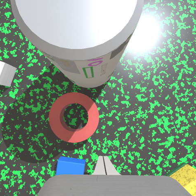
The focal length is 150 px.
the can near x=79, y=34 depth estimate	7.0 centimetres
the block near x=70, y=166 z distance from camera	17.1 centimetres
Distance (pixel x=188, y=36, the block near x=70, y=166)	21.7 centimetres
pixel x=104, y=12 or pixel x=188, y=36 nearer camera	pixel x=104, y=12
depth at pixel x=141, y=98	19.1 centimetres
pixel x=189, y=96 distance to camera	19.2 centimetres
